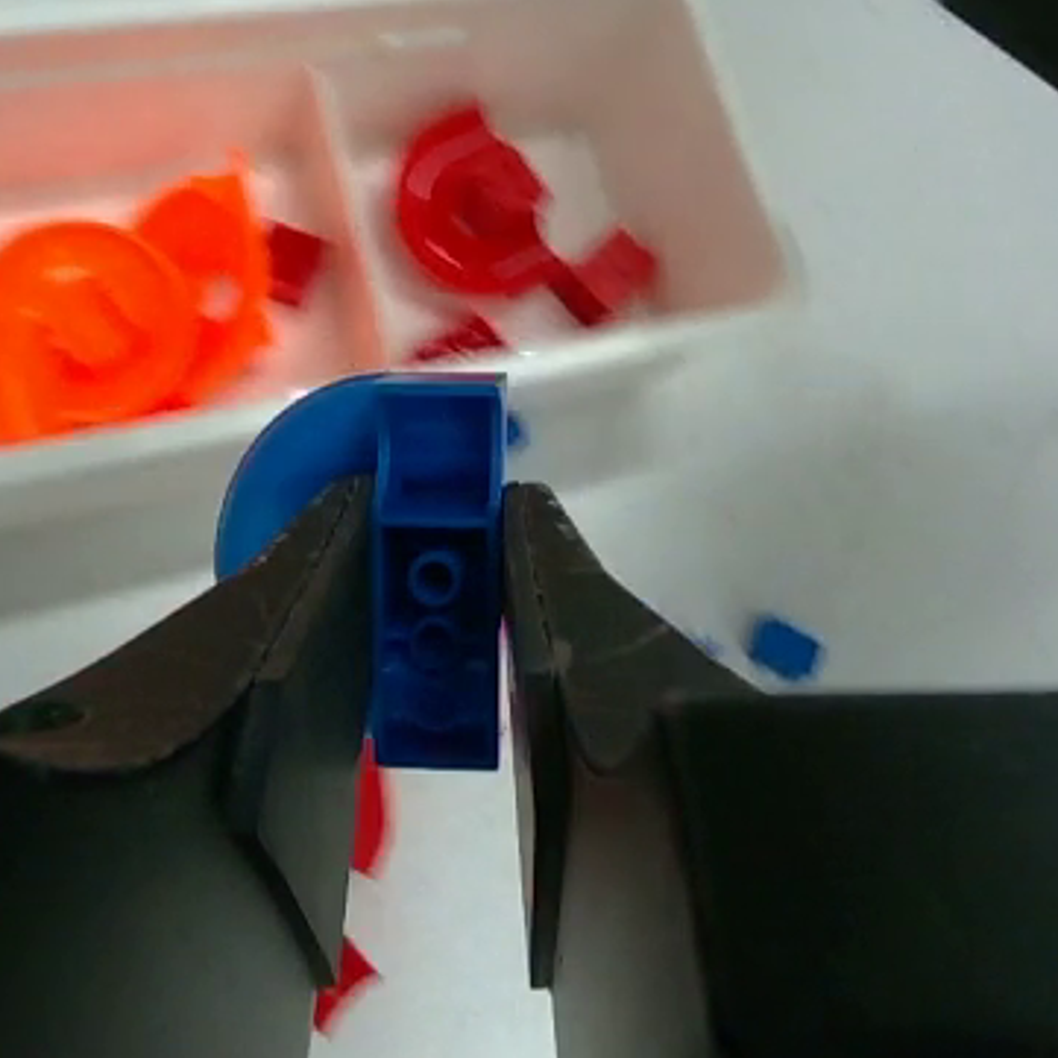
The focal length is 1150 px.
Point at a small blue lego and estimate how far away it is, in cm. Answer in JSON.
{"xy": [778, 649], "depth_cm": 28.6}
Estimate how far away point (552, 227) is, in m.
0.312
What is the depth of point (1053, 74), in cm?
18.0
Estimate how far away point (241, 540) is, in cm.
14.8
